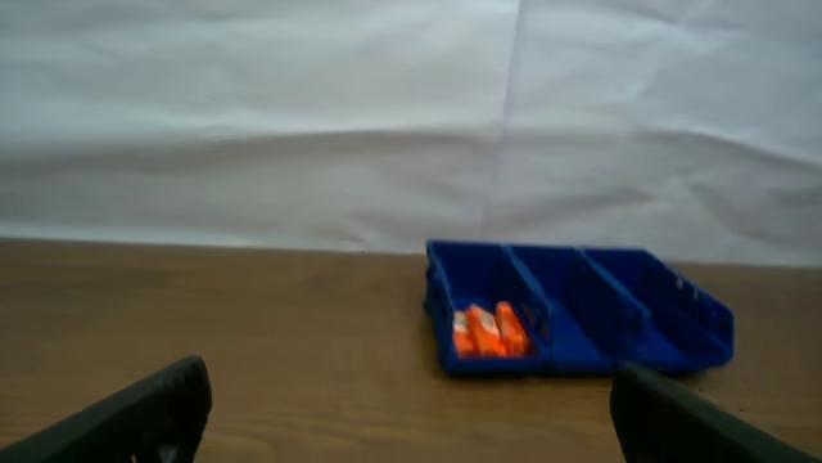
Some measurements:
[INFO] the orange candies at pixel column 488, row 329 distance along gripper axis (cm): 27.1
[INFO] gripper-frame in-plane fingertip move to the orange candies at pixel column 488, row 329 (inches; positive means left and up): (-3.2, -8.1)
